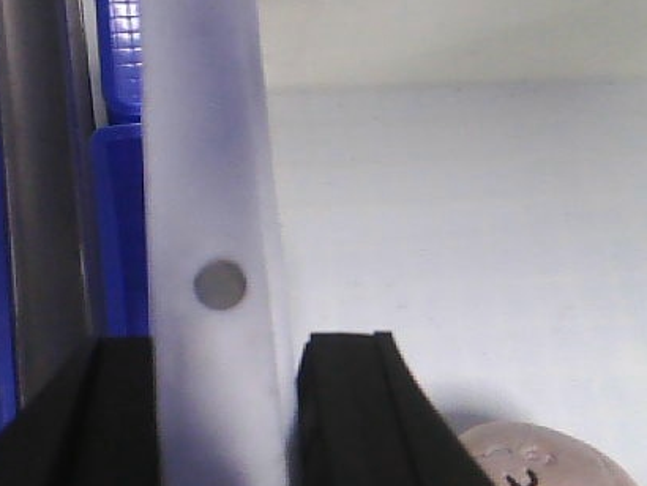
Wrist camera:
How far is the surface at (622, 29) located from the surface at (382, 469) in meters? No need to be exact. Number only. 0.28
Tell me the distance from the viewpoint to the surface at (273, 332). [meters] No need to be exact. Number only. 0.10
The surface at (152, 150) is how far from the camera in meters? No need to be exact. Number only. 0.10
Which one's nearer, the surface at (382, 469) or the surface at (584, 114)? surface at (382, 469)
How far back from the lens is the surface at (472, 5) in meters? No need to be exact. Number only. 0.28
How far into the scene is the surface at (622, 29), counting from the camera in meters? No need to be exact. Number only. 0.32
